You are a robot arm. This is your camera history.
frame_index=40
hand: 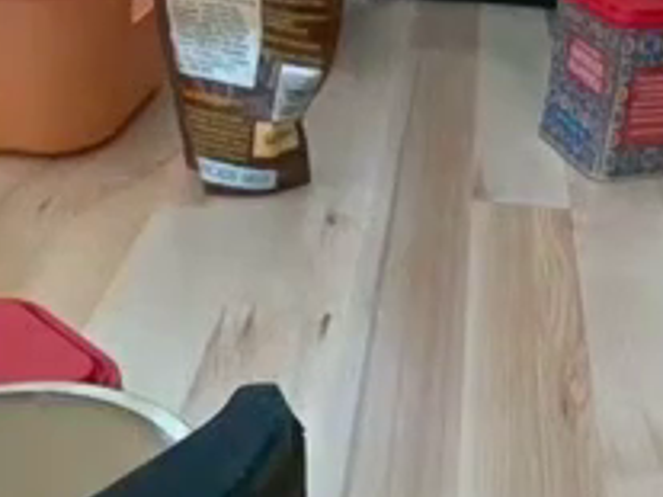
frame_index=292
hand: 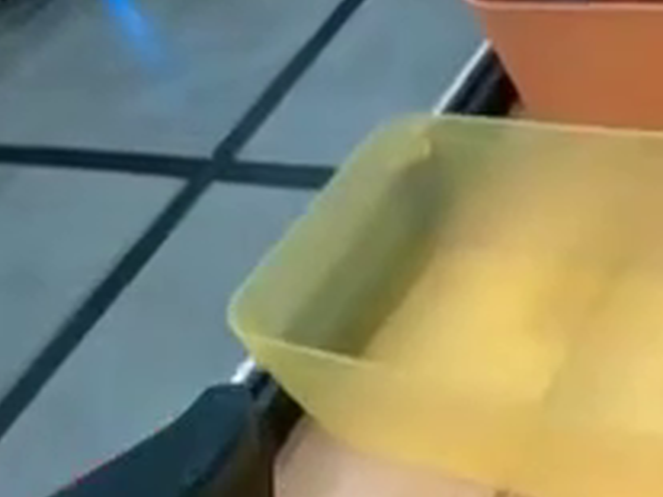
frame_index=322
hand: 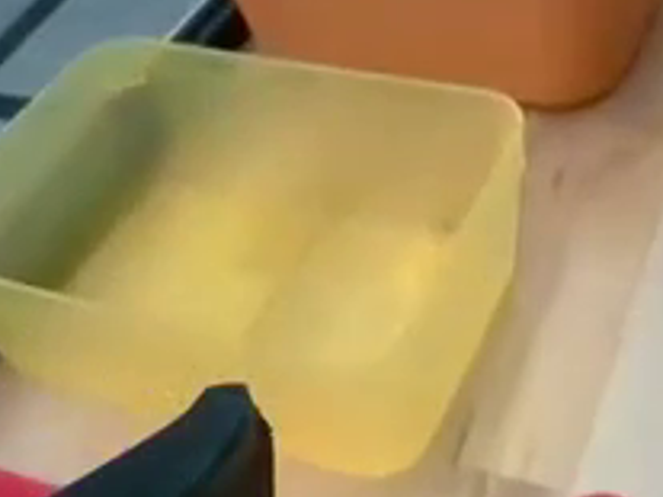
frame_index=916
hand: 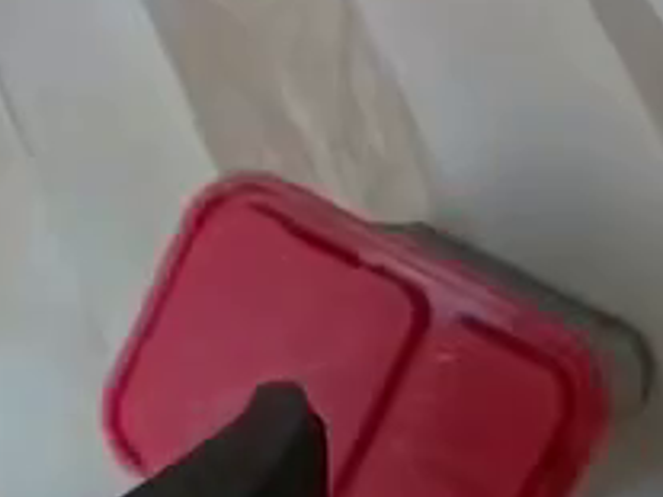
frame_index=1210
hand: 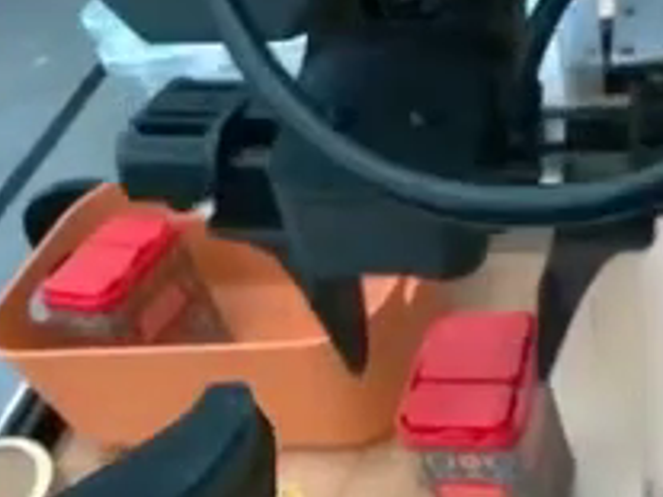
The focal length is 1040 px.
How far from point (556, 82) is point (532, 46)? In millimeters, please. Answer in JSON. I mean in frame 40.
{"estimate_mm": 141}
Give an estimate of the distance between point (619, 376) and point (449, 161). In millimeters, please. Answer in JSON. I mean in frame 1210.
{"estimate_mm": 271}
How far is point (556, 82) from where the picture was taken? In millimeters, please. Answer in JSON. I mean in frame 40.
{"estimate_mm": 508}
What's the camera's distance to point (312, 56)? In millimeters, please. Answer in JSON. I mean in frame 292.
{"estimate_mm": 2596}
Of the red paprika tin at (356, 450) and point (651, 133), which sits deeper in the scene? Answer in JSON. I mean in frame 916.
{"estimate": "point (651, 133)"}
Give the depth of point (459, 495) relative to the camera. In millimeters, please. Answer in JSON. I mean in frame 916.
{"estimate_mm": 144}
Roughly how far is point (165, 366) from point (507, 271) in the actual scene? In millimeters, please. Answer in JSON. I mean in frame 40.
{"estimate_mm": 142}
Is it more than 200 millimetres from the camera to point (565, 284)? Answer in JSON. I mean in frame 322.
{"estimate": true}
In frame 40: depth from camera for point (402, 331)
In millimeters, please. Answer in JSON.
{"estimate_mm": 377}
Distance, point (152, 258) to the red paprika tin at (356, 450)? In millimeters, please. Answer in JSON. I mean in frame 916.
{"estimate_mm": 113}
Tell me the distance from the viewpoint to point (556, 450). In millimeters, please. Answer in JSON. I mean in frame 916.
{"estimate_mm": 140}
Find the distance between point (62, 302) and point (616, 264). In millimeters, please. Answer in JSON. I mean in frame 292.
{"estimate_mm": 1886}
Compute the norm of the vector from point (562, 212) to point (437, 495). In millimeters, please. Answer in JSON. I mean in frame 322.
{"estimate_mm": 134}
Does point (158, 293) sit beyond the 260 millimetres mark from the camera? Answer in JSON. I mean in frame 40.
{"estimate": true}
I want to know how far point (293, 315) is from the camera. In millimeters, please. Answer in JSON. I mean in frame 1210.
{"estimate_mm": 573}
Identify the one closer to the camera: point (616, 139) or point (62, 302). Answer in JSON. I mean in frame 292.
{"estimate": "point (616, 139)"}
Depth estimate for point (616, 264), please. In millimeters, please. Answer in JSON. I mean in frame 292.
{"estimate_mm": 421}
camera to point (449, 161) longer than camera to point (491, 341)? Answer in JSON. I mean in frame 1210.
{"estimate": false}
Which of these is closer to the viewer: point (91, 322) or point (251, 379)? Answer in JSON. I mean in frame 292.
{"estimate": "point (251, 379)"}
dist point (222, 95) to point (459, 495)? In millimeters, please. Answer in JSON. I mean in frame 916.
{"estimate_mm": 131}
